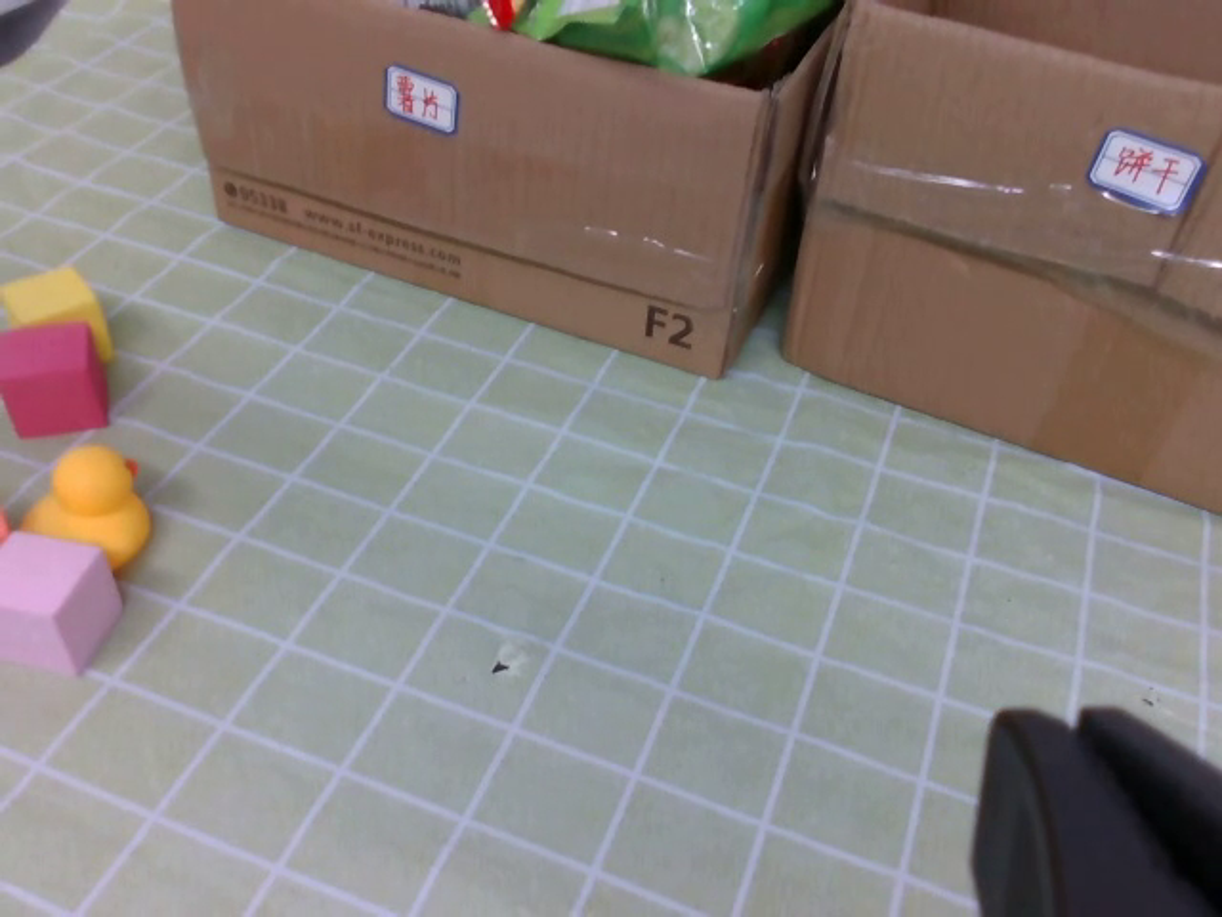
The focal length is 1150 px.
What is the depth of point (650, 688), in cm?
44.1
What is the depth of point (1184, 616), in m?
0.487
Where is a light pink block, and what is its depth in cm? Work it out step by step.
Pixel: (54, 597)
Edges: (61, 539), (61, 673)
Apparent size = 673 - 539 = 134 px
Real size ≈ 4.9 cm
Depth = focal length * real size / apparent size = 1150 * 4.9 / 134 = 42.1 cm
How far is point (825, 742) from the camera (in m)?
0.429
